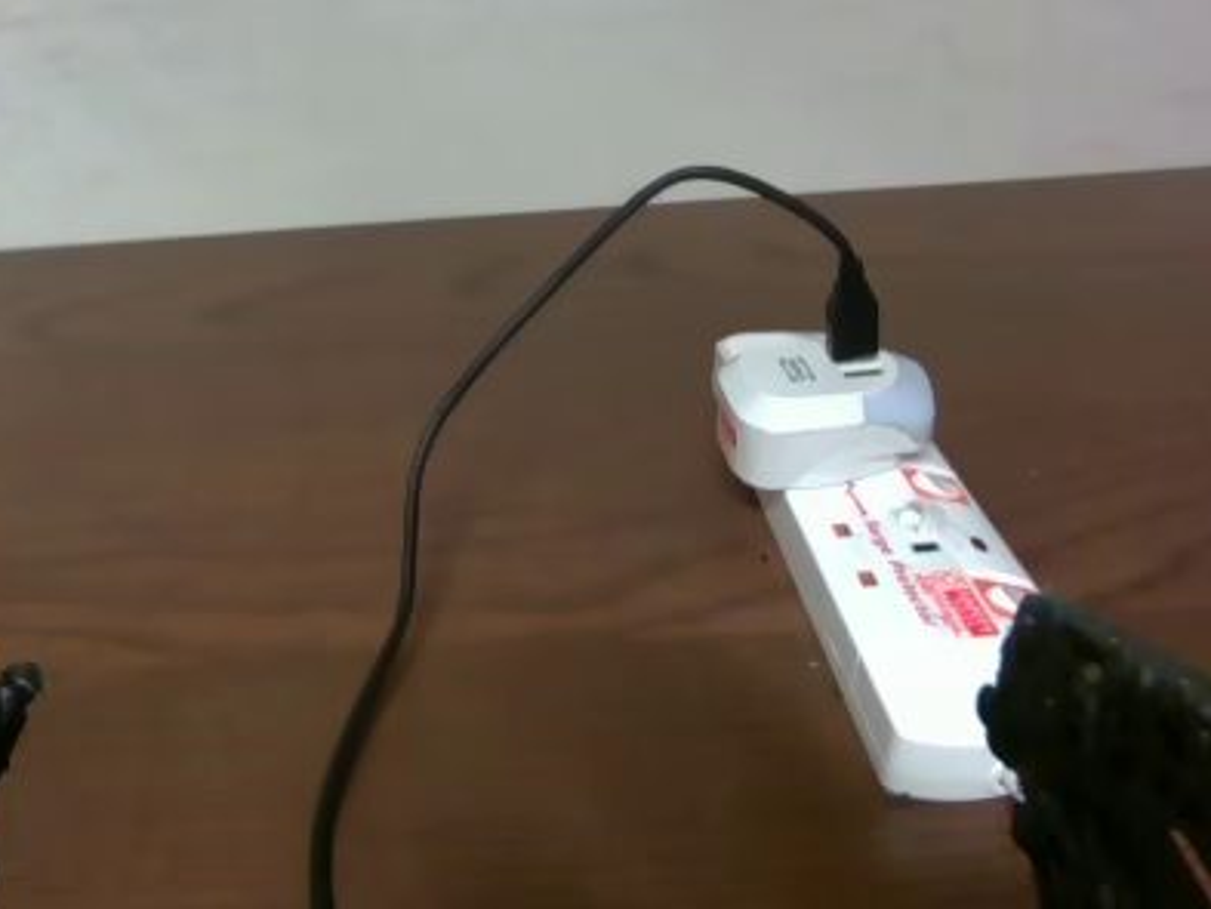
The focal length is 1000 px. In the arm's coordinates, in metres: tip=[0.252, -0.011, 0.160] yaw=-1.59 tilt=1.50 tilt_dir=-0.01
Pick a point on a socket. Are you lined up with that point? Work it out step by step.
Socket: pixel (892, 580)
Where the gripper would land if lowered straight down: below the image
Offset right in the image ≈ 0.119 m
Offset up in the image ≈ 0.169 m
Image right, in the arm's axes = (cos(yaw), sin(yaw)) = (cos(-1.59), sin(-1.59)) = (-0.019, -1.000)
Image up, in the arm's axes = (-sin(yaw), cos(yaw)) = (1.000, -0.019)
Move = offset right × image right + offset up × image up = 0.119 × (-0.019, -1.000) + 0.169 × (1.000, -0.019) = (0.167, -0.122) m
New position = tip + move = (0.252, -0.011) + (0.167, -0.122) = (0.419, -0.133) m
Distance to move = √(0.167² + (-0.122)²) = 0.207 m
Lined up (within 0.02 m)? 0.207 ≥ 0.02, so no
